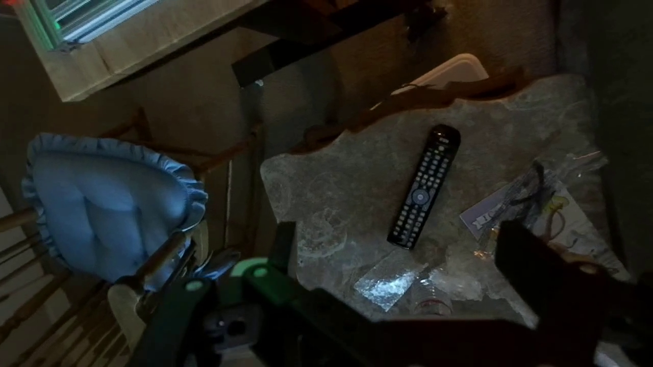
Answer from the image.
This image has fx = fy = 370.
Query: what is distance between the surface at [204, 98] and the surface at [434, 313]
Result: approx 991 millimeters
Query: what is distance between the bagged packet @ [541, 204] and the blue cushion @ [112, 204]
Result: approx 923 millimeters
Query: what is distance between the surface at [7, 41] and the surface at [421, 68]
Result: approx 1474 millimeters
